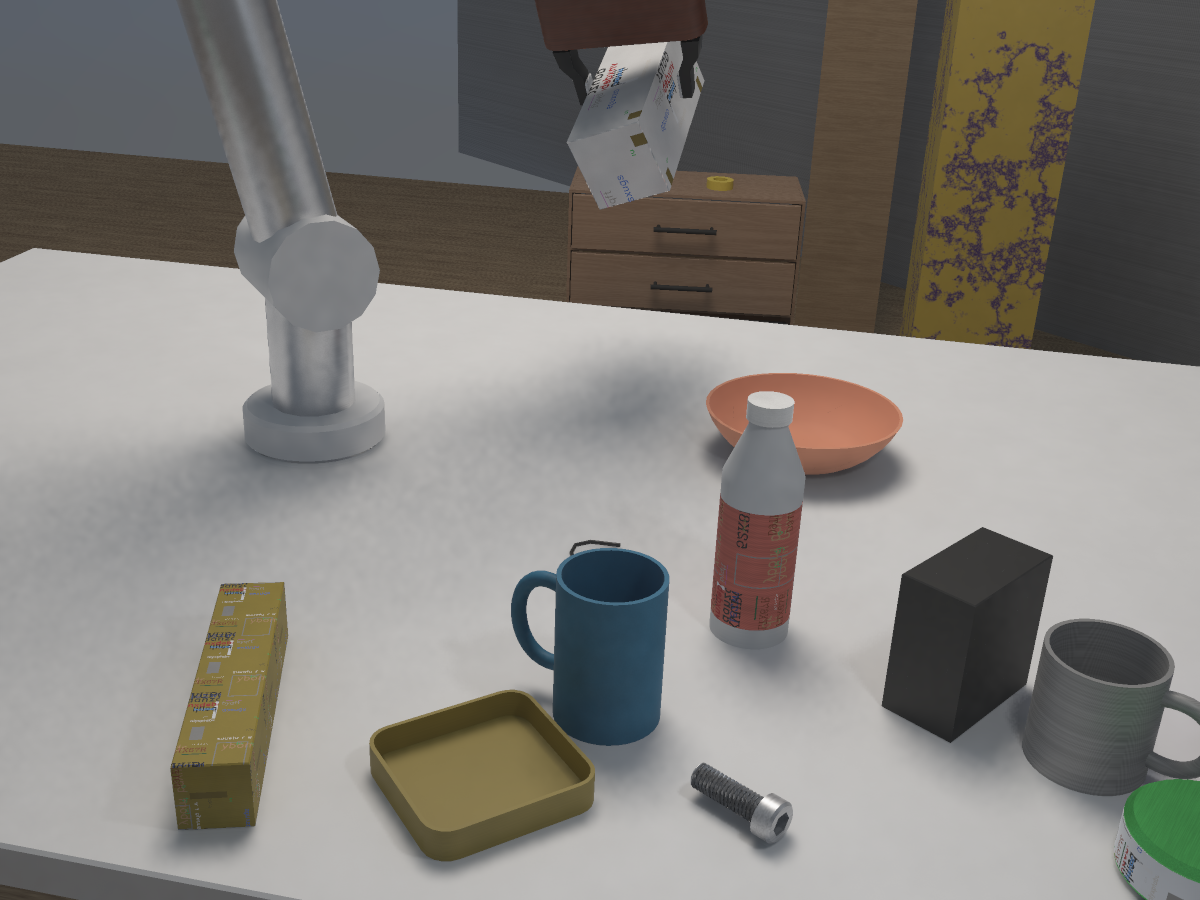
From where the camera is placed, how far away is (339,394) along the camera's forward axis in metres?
1.133

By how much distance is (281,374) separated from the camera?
1.117 meters

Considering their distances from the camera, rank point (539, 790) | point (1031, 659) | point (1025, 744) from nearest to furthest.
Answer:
point (539, 790) → point (1025, 744) → point (1031, 659)

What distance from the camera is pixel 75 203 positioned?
5055 millimetres

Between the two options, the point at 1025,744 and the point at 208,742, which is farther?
the point at 1025,744

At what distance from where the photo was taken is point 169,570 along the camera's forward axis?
3.115ft

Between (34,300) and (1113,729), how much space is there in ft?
4.096

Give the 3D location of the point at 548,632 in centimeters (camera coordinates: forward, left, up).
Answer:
(89.3, 3.6, -12.6)

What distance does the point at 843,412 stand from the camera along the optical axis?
3.979 ft

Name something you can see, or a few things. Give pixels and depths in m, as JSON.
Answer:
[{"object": "mug", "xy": [602, 642], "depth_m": 0.751}]

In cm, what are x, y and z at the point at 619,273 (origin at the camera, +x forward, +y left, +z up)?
(286.6, -4.3, 39.1)

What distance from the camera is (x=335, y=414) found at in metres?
1.133

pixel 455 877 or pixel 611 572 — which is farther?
pixel 611 572

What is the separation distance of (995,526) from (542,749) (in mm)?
476

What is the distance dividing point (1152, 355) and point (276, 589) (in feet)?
11.553

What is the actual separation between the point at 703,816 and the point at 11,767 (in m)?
0.397

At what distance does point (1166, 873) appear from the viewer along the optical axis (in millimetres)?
660

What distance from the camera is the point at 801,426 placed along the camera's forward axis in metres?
1.218
